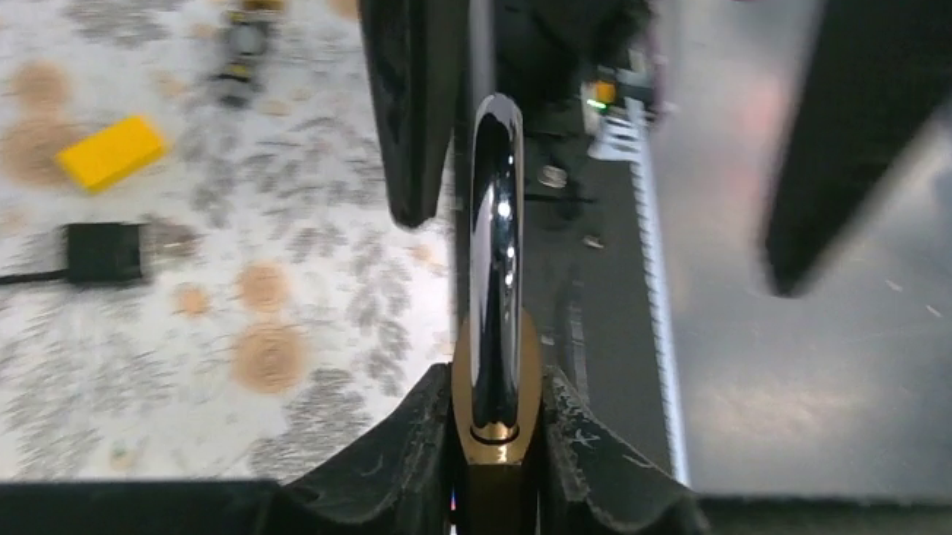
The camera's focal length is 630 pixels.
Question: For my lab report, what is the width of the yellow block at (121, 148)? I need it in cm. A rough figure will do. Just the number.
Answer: 3

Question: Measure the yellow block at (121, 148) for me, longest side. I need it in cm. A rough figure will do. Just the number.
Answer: 5

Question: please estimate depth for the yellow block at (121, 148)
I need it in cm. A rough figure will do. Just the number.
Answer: 35

